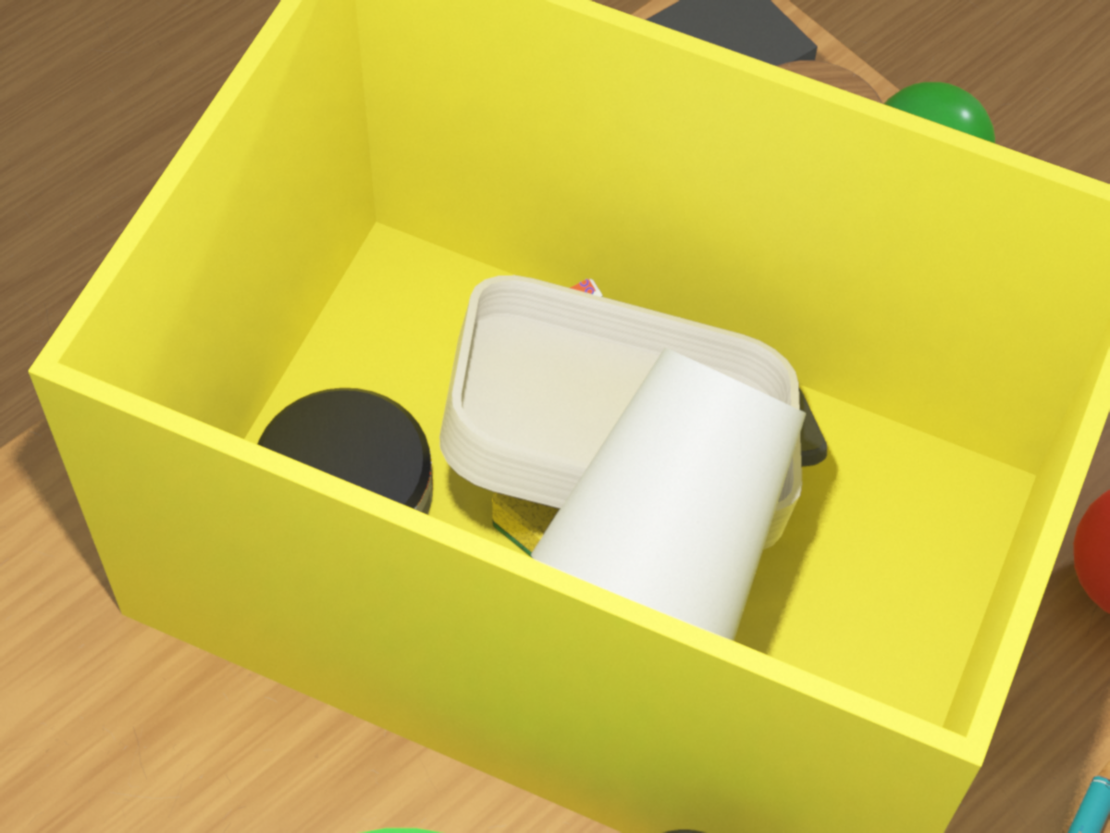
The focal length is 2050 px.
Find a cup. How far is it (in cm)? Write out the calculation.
Position in the image: (680, 495)
Edges: (597, 452), (770, 523)
Size in the image = √((770 − 597)² + (523 − 452)²) = 187 px
Real size ≈ 7.5 cm
Depth = focal length × real size ÷ size in the image = 2050 × 7.5 ÷ 187 = 82.2 cm
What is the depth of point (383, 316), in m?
1.051
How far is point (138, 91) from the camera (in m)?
2.042
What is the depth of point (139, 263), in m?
0.816
